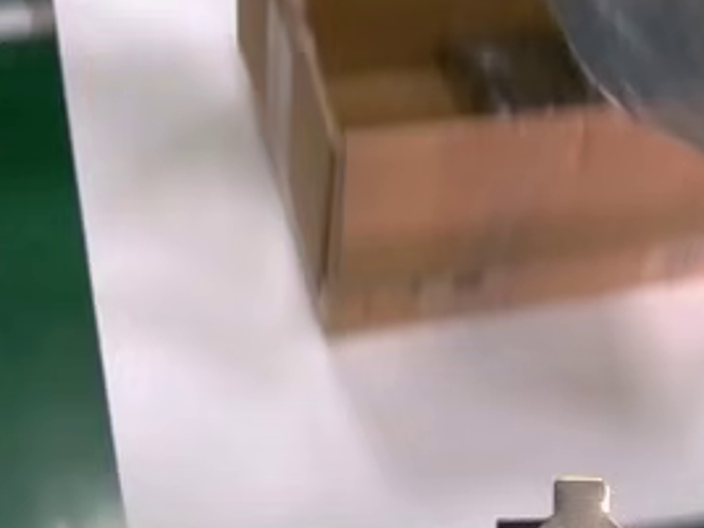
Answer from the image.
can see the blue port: NO
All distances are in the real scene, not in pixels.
the spot at (642, 279) ↔ the spot at (43, 290) distance: 103.6 cm
the table at pixel (440, 429) distance from viewpoint: 59.6 cm
